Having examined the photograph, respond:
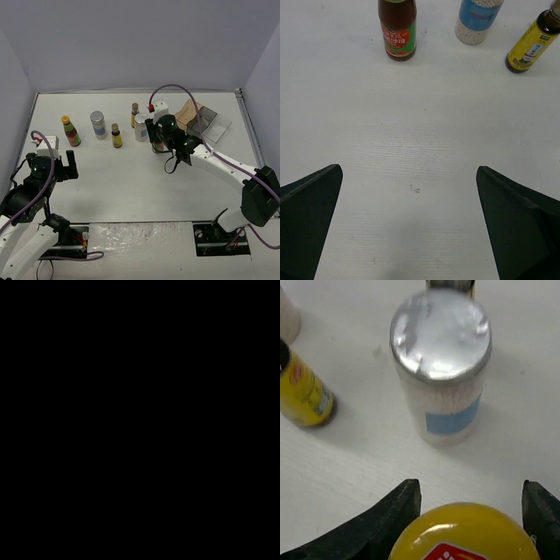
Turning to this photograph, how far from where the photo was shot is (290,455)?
344 millimetres

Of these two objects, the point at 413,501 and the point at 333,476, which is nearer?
the point at 413,501

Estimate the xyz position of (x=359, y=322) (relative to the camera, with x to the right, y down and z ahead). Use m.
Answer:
(-0.059, -0.096, 0.382)

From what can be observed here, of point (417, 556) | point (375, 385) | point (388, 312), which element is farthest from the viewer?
point (388, 312)

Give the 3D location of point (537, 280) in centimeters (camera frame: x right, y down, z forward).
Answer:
(12.5, -14.9, 38.8)

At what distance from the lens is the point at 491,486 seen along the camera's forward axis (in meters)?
0.32

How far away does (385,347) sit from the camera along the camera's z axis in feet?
1.22

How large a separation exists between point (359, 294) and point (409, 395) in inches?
7.41

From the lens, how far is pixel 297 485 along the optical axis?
33.5 cm

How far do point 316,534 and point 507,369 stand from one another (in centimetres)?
22.9

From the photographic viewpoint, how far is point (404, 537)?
8.2 centimetres

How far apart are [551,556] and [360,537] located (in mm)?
47

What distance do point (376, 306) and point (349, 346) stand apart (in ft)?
0.17

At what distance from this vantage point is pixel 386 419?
34.9cm

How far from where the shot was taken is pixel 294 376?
0.891 feet

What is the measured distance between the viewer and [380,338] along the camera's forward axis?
14.76 inches

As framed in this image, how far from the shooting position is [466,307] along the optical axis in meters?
0.21

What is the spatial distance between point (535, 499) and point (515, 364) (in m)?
0.26

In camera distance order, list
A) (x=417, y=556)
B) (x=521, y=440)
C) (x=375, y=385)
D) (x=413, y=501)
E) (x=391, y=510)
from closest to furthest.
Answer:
(x=417, y=556), (x=391, y=510), (x=413, y=501), (x=521, y=440), (x=375, y=385)

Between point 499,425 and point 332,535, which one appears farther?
point 499,425

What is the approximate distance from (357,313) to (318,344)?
0.164ft

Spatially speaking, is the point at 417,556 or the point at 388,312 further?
the point at 388,312

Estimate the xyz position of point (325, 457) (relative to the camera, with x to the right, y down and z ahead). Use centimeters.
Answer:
(-8.3, 3.3, 34.1)
